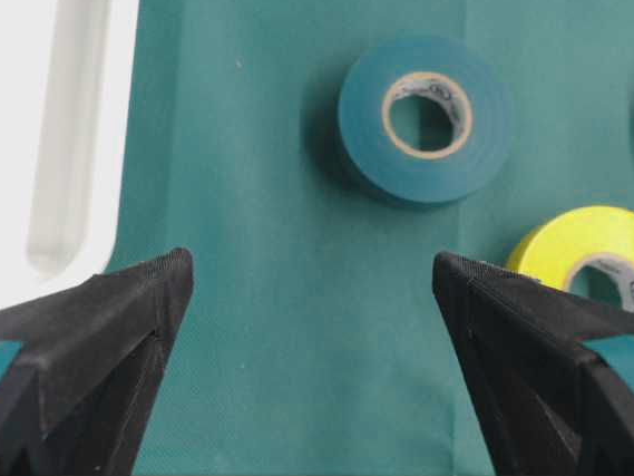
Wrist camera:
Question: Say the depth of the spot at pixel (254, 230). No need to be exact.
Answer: 28 centimetres.

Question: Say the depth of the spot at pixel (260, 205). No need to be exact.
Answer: 29 centimetres.

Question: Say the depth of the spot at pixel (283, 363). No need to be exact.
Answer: 27 centimetres.

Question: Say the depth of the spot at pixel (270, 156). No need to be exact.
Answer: 29 centimetres.

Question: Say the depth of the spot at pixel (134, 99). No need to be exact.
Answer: 29 centimetres.

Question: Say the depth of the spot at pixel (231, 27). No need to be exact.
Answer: 30 centimetres.

